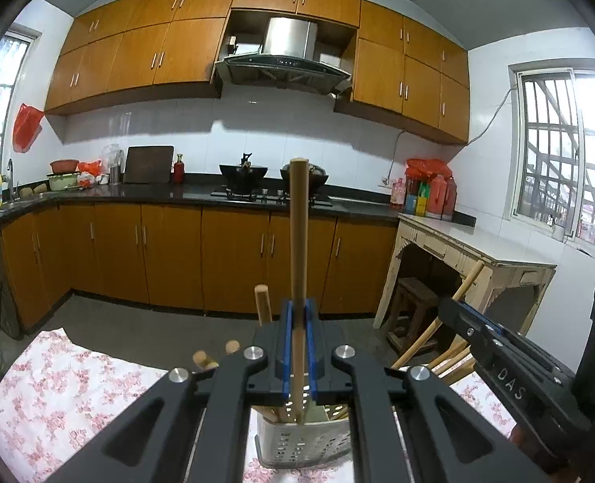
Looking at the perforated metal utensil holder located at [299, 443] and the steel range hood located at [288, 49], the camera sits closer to the perforated metal utensil holder.
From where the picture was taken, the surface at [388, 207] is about 1.79 m away.
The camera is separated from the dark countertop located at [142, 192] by 1.23 m.
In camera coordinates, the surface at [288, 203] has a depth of 1.34 m.
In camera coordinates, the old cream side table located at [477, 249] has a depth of 0.74 m.
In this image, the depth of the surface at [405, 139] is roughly 1.83 m.
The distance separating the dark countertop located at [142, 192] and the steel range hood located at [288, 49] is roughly 1.31 m.
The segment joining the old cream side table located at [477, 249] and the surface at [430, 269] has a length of 0.80 m.
